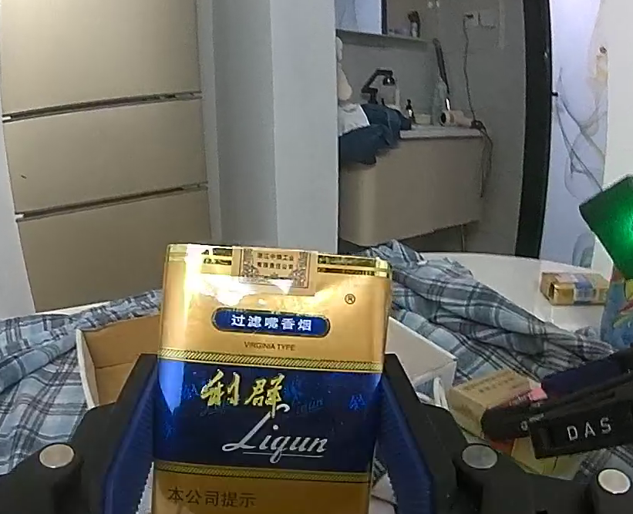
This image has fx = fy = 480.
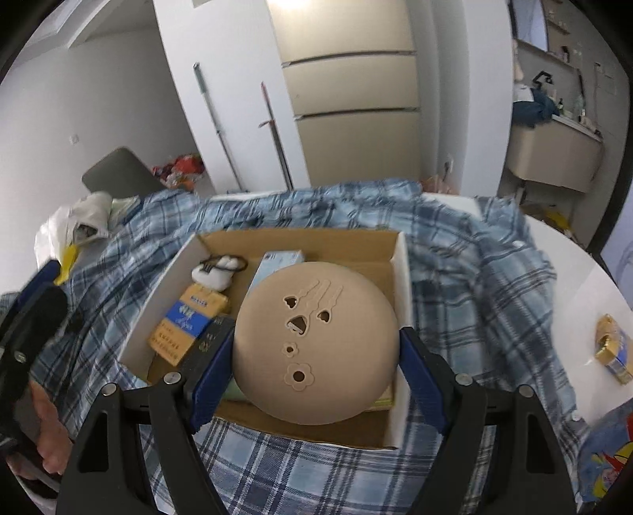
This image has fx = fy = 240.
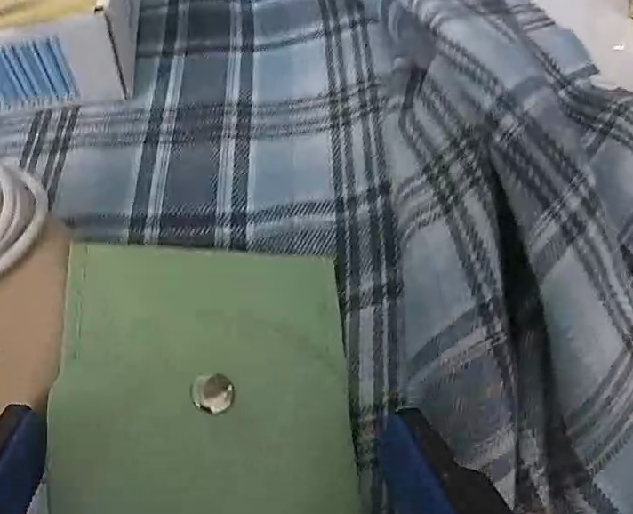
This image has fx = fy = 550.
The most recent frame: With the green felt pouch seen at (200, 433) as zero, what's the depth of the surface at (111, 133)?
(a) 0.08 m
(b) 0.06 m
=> (b) 0.06 m
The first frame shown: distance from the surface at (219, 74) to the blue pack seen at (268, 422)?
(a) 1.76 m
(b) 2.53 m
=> (a) 1.76 m
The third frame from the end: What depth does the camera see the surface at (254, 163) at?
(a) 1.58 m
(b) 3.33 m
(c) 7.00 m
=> (a) 1.58 m
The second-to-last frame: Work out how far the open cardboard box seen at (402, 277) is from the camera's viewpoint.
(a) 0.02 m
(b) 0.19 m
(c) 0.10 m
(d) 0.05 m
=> (b) 0.19 m
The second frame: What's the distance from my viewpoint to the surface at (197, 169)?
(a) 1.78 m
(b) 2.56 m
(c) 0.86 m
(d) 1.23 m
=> (b) 2.56 m
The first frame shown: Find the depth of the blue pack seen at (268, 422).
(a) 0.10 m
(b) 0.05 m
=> (a) 0.10 m
